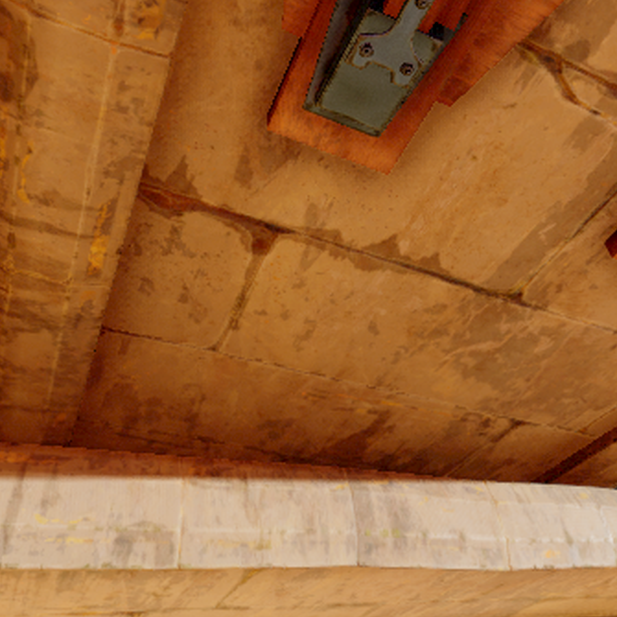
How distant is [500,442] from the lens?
2589mm

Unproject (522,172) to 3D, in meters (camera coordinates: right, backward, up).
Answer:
(0.55, -1.49, 0.35)

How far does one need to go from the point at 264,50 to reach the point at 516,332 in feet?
4.15

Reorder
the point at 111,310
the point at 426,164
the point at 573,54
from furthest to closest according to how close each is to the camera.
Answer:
the point at 111,310 > the point at 426,164 > the point at 573,54

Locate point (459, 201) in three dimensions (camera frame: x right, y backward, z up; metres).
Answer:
(0.41, -1.56, 0.29)

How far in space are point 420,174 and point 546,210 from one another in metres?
0.39

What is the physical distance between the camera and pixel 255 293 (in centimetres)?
183

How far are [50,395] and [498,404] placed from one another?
166 centimetres

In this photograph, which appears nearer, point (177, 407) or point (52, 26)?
point (52, 26)

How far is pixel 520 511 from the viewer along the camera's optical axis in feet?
7.53

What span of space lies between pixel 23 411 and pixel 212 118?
52.2 inches

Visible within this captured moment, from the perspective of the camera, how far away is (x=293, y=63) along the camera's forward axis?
1.22 metres

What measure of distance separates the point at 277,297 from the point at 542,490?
1.48 meters

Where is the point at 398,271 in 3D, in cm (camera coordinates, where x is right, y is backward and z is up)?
(28, -176, 11)

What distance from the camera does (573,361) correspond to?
2.13 meters

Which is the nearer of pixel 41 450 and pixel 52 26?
pixel 52 26

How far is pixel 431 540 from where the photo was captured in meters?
2.07

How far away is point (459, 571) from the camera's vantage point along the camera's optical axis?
7.52 feet

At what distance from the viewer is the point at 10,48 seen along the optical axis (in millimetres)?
1152

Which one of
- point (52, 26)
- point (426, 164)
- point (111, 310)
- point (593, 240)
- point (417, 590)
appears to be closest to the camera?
point (52, 26)

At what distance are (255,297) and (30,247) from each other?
2.07 ft

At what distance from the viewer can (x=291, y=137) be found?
4.38 feet

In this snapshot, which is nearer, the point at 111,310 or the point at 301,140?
the point at 301,140
